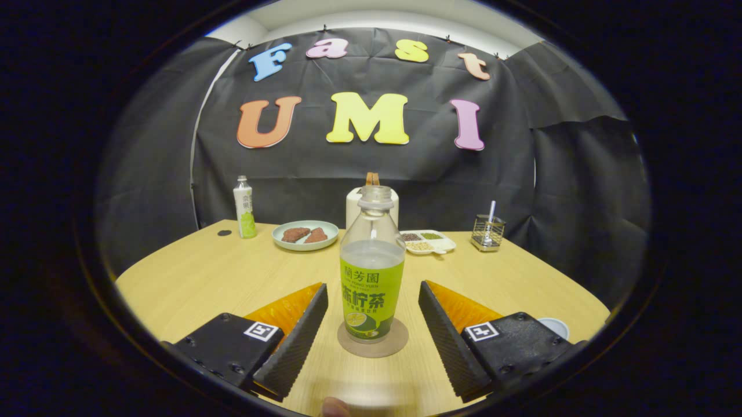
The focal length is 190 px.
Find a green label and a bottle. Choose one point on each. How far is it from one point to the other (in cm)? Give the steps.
Green label: pixel (369, 285), depth ~ 14.8 cm
Bottle: pixel (372, 245), depth ~ 15.0 cm
Difference in the image plane ~ 4.1 cm
Depth difference = 15.0 - 14.8 = 0.2 cm
Total distance = sqrt(difference in the image plane**2 + depth difference**2) = sqrt(4.1**2 + 0.2**2) = 4.1 cm
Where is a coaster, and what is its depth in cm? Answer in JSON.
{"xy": [379, 349], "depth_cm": 16.2}
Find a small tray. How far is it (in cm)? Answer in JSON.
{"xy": [444, 245], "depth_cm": 48.0}
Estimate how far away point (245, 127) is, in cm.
58.7
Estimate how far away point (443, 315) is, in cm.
9.0
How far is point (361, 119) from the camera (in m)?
0.671
